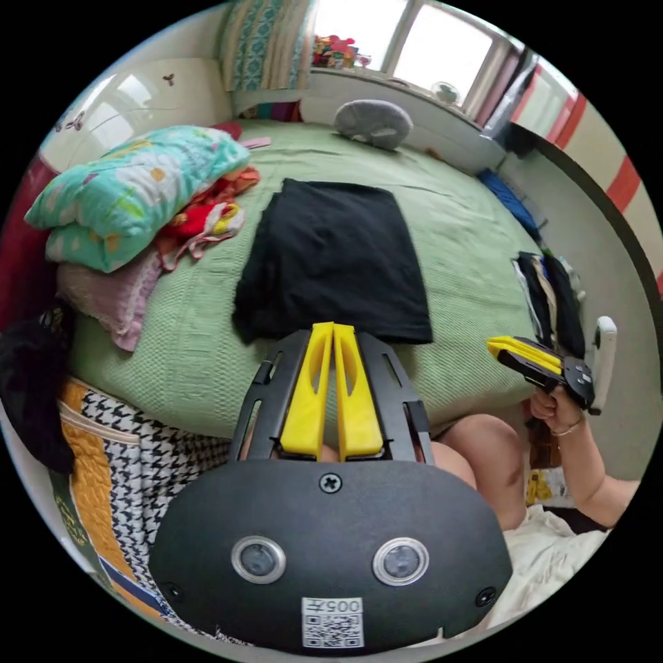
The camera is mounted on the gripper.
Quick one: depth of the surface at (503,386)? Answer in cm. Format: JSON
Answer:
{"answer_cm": 32.4}
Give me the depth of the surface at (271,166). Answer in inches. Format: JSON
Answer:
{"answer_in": 18.2}
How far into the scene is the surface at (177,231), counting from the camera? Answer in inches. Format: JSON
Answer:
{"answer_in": 9.8}
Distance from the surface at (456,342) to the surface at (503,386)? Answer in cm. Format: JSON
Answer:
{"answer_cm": 17.0}
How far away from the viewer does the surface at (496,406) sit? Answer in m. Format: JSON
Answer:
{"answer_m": 0.338}
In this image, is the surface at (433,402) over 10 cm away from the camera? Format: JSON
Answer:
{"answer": true}
